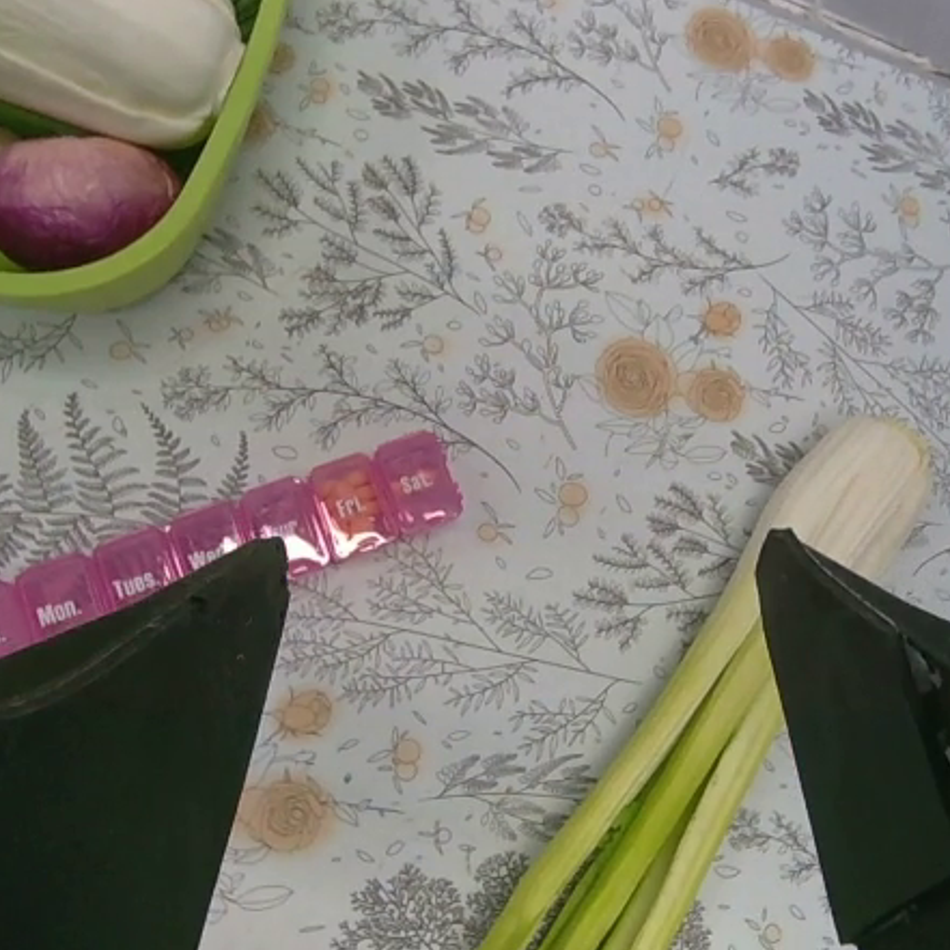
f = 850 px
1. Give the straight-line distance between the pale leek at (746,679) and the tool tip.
Around 232 mm, I'd say.
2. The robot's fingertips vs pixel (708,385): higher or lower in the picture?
The robot's fingertips are lower in the picture.
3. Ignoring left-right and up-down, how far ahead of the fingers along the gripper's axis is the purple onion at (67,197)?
About 178 mm, forward only.
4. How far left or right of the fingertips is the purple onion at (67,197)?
It comes to 164 mm to the left.
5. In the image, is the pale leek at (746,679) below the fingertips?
Yes.
